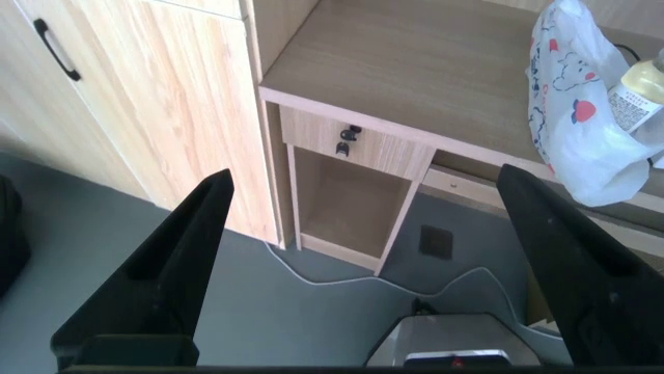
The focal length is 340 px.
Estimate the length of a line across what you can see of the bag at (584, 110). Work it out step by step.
Physical size ≈ 30.0 cm
Edge pixels: (531, 38), (641, 186)
Size in the image = sqrt((641 - 531)^2 + (186 - 38)^2) = 184 px
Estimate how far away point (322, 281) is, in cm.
124.1
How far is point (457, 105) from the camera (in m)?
0.582
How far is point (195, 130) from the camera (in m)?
0.803
